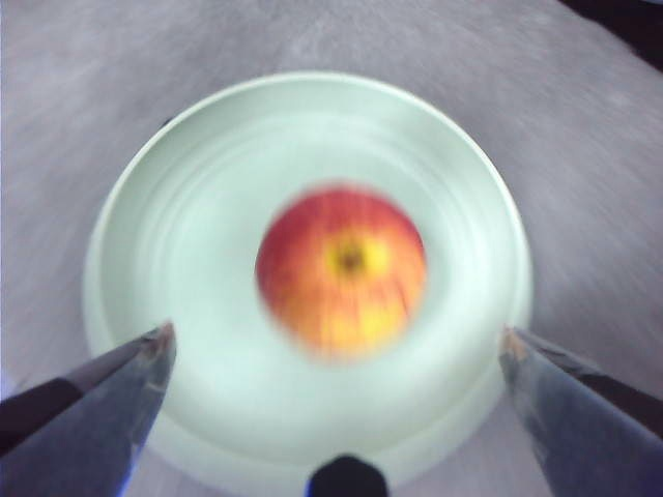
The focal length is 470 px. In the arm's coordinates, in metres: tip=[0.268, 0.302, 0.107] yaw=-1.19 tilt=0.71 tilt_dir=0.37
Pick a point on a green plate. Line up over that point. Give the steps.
Green plate: pixel (256, 413)
Going straight down, the gripper lands at: (337, 355)
Offset right in the image ≈ -0.036 m
Offset up in the image ≈ -0.020 m
Image right, in the arm's axes = (cos(yaw), sin(yaw)) = (cos(-1.19), sin(-1.19)) = (0.372, -0.928)
Image up, in the arm's axes = (-sin(yaw), cos(yaw)) = (0.928, 0.372)
Move = offset right · image right + offset up · image up = -0.036 · (0.372, -0.928) + (-0.020) · (0.928, 0.372) = (-0.032, 0.026) m
New position = tip + move = (0.268, 0.302) + (-0.032, 0.026) = (0.236, 0.328) m
Length of the move = √((-0.032)² + 0.026²) = 0.041 m
Already lined up (within 0.02 m)? 0.041 ≥ 0.02, so no
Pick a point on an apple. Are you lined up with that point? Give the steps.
Apple: pixel (342, 261)
Going straight down, the gripper lands at: (337, 355)
Offset right in the image ≈ 0.002 m
Offset up in the image ≈ 0.032 m
Image right, in the arm's axes = (cos(yaw), sin(yaw)) = (cos(-1.19), sin(-1.19)) = (0.372, -0.928)
Image up, in the arm's axes = (-sin(yaw), cos(yaw)) = (0.928, 0.372)
Move = offset right · image right + offset up · image up = 0.002 · (0.372, -0.928) + 0.032 · (0.928, 0.372) = (0.030, 0.010) m
New position = tip + move = (0.268, 0.302) + (0.030, 0.010) = (0.298, 0.312) m
Length of the move = √(0.030² + 0.010²) = 0.032 m
Lined up (within 0.02 m)? 0.032 ≥ 0.02, so no
